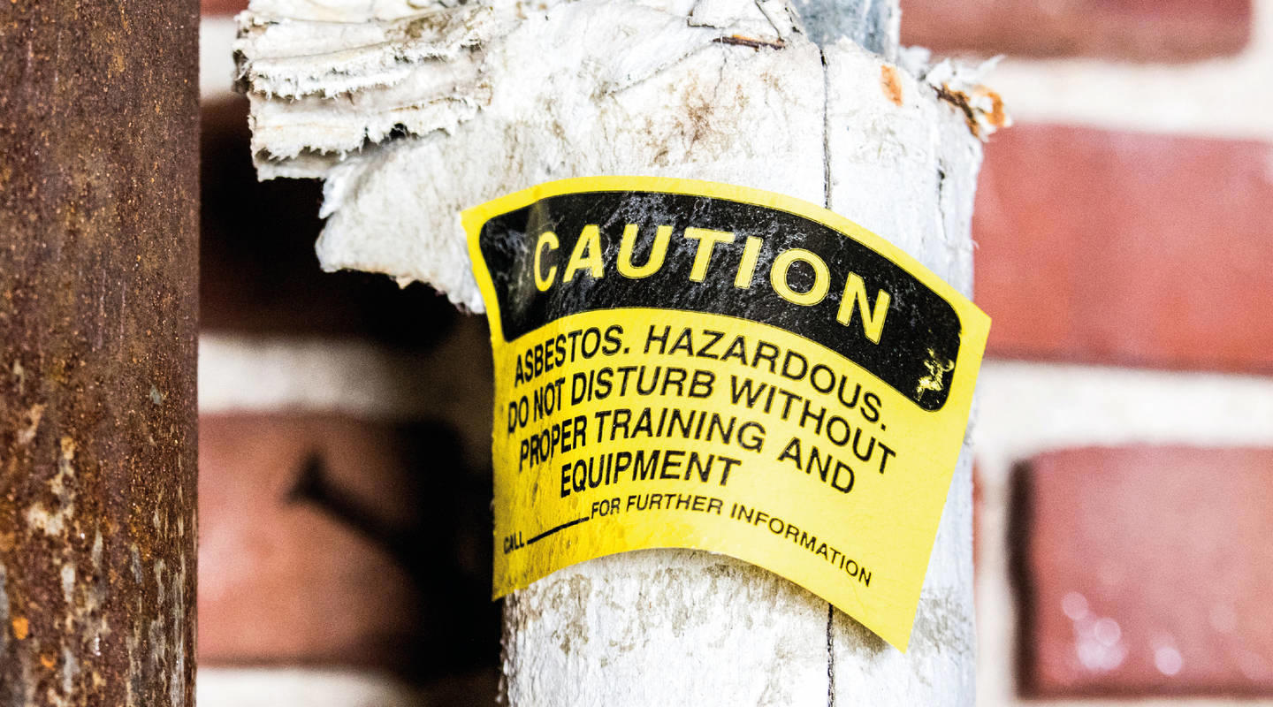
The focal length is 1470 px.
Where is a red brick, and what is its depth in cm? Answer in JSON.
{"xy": [344, 555], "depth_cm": 38.5}
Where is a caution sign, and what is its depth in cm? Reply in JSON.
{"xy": [718, 387], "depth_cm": 26.3}
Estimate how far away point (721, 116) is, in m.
0.277
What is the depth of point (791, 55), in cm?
28.0
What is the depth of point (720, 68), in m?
0.279
